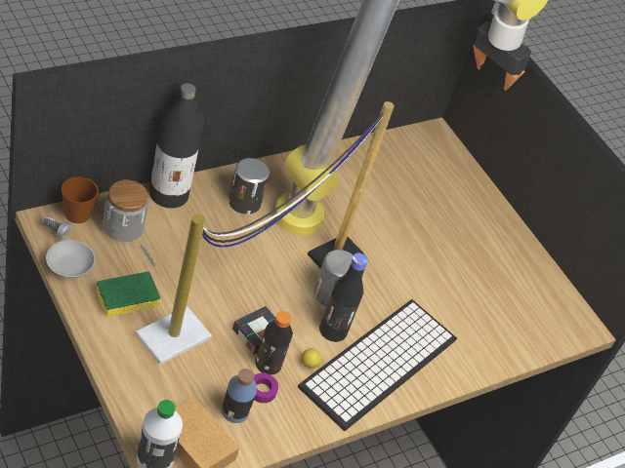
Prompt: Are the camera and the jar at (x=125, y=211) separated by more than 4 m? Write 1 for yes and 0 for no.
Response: 0

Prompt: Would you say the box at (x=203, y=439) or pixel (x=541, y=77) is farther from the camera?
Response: pixel (x=541, y=77)

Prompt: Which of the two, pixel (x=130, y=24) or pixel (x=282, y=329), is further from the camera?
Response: pixel (x=130, y=24)

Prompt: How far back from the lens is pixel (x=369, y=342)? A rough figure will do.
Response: 2.4 m

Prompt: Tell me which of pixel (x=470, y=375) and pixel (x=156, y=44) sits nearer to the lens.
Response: pixel (x=470, y=375)

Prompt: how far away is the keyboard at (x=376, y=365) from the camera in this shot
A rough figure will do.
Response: 2.4 m

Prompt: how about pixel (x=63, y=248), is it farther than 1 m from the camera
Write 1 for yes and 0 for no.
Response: 1

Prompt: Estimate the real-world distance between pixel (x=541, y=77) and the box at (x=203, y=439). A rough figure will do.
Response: 1.1 m

